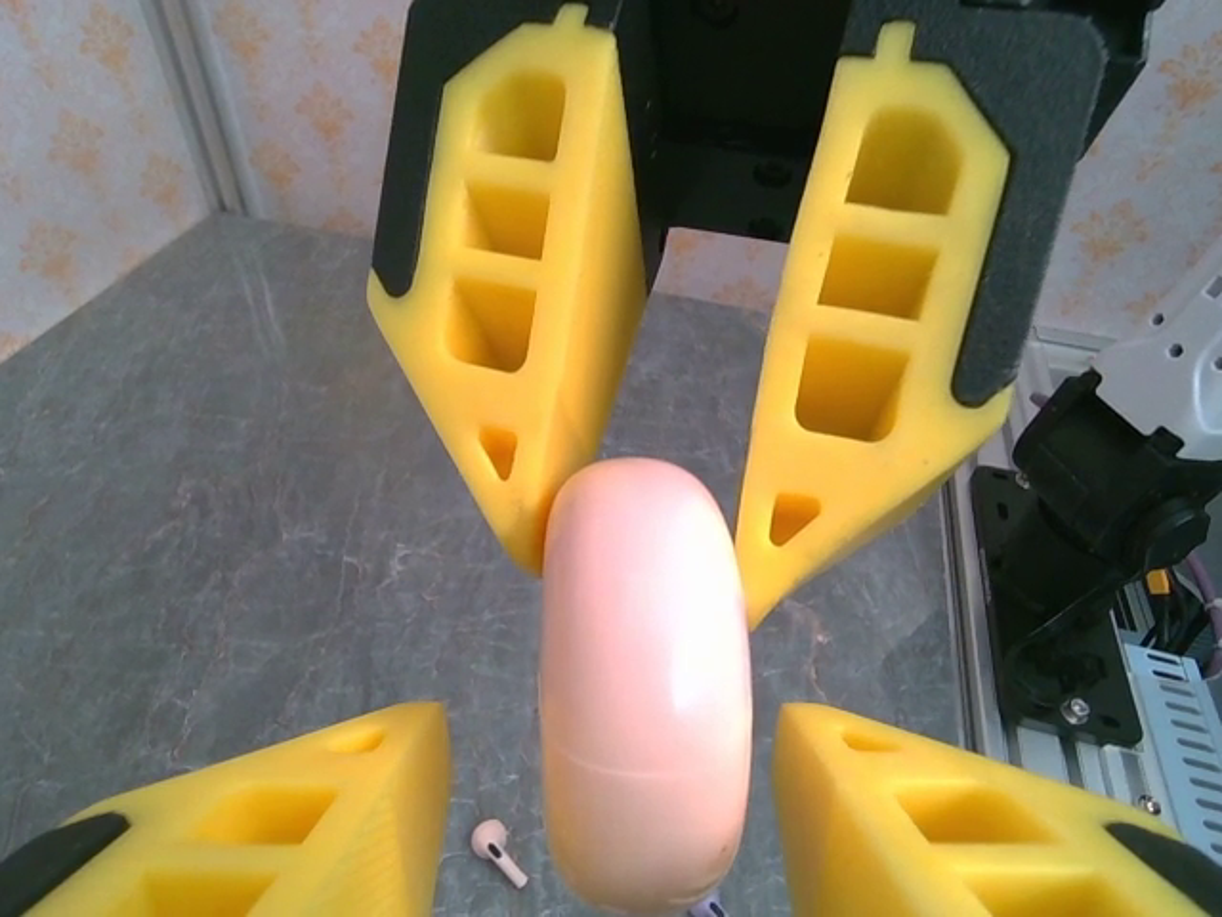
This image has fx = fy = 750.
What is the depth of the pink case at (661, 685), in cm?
7.1
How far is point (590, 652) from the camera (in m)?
0.067
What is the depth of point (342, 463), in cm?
51.4
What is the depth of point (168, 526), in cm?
46.7
